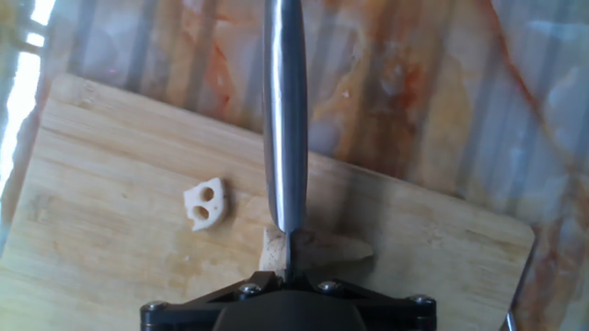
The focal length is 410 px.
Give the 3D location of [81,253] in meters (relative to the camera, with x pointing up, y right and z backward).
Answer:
(-0.045, -0.106, -0.205)

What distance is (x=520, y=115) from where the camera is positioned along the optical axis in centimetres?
21.9

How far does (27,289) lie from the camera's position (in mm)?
205

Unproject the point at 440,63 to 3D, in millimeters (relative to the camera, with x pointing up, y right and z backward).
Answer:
(51, 74, -217)

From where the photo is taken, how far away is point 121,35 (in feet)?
0.684

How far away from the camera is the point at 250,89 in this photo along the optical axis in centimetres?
21.5

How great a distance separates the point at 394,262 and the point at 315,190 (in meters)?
0.054

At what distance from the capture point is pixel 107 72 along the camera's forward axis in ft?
0.687

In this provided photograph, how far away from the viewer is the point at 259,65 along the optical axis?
0.215 meters

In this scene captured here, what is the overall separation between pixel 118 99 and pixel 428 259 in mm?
172

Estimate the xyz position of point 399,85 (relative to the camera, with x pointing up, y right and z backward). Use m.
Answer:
(0.040, 0.054, -0.217)

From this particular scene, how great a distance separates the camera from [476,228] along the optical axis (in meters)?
0.212

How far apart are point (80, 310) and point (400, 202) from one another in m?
0.168

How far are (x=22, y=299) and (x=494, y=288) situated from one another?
237 mm

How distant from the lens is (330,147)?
21.9cm

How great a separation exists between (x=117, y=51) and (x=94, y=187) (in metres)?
0.069

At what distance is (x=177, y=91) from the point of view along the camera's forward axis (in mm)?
212

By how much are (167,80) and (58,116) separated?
5.4cm
